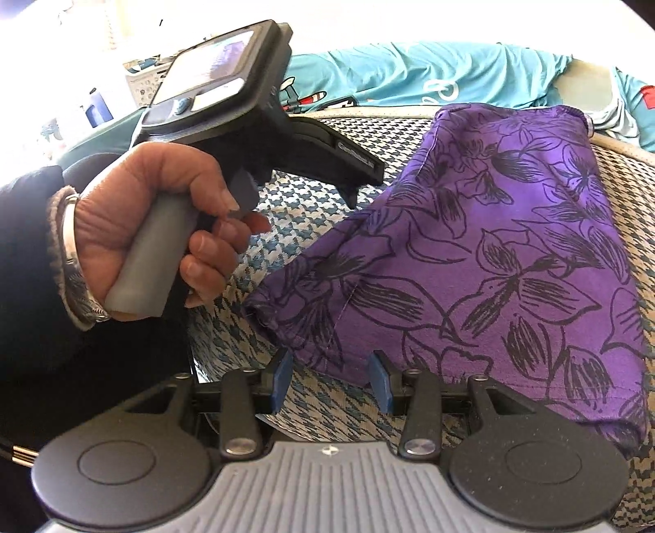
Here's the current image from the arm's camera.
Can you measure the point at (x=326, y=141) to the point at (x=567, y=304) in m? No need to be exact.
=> 0.18
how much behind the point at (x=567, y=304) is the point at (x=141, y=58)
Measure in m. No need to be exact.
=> 0.39
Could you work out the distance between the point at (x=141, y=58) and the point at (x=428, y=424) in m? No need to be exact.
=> 0.95
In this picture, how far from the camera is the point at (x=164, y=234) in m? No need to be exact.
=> 0.13
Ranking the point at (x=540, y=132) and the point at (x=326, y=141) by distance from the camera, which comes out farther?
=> point at (x=540, y=132)
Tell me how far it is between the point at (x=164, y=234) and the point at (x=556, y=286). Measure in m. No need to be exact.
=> 0.22
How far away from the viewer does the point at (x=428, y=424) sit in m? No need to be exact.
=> 0.07
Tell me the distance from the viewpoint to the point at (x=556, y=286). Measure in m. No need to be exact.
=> 0.15
